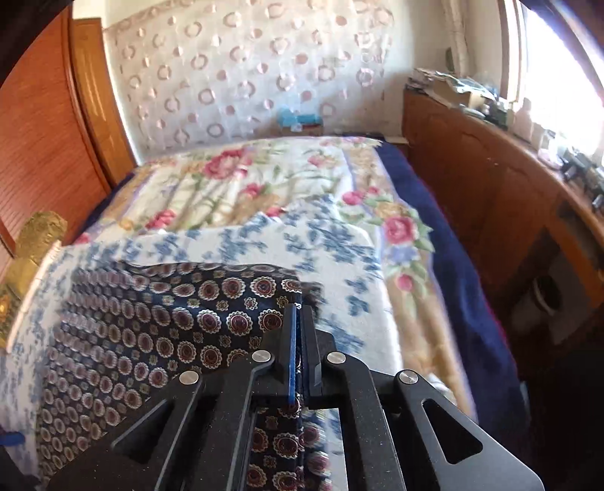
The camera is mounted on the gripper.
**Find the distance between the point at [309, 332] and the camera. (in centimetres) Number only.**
9.3

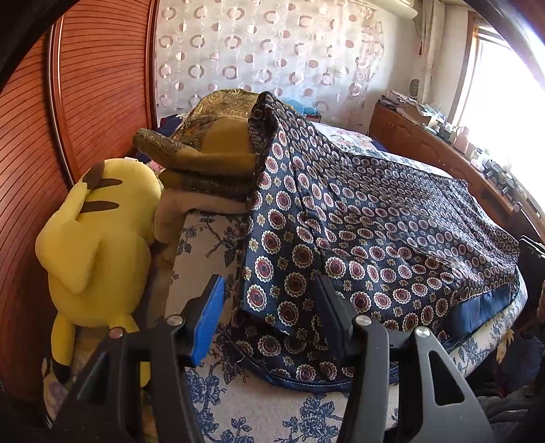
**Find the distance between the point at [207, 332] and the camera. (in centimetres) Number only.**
7.9

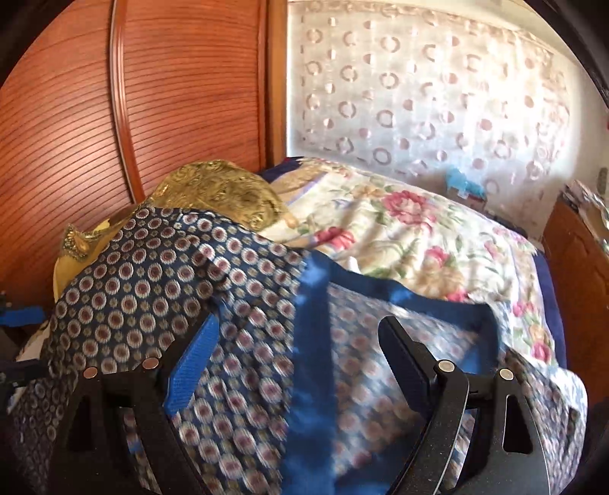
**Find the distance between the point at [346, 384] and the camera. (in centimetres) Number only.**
15.3

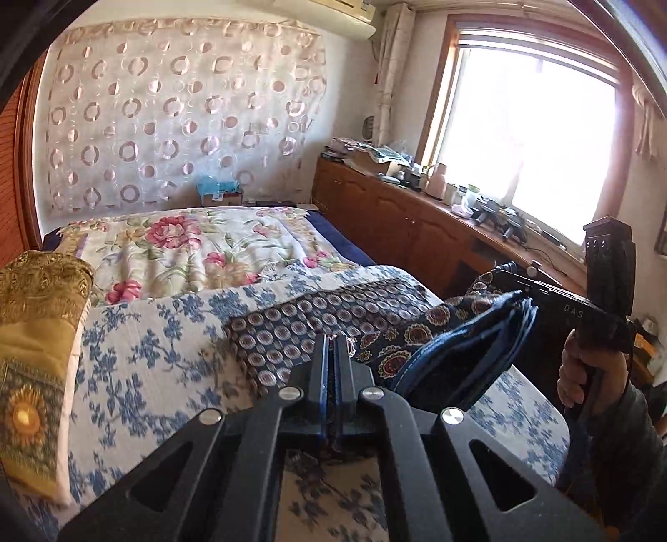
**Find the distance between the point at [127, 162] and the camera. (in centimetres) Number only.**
122.0

